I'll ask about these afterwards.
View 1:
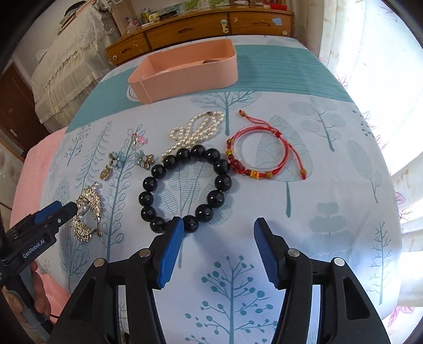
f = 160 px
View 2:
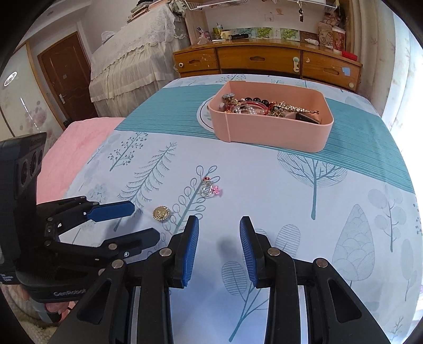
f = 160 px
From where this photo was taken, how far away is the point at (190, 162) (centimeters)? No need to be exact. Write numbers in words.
twenty-two centimetres

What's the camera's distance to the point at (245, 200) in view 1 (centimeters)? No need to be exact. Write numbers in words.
fourteen centimetres

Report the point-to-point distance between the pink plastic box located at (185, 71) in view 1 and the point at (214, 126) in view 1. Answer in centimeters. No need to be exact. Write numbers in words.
ten centimetres

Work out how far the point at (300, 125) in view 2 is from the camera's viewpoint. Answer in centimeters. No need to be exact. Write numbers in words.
seventeen centimetres

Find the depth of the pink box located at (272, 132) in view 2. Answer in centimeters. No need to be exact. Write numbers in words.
nineteen centimetres

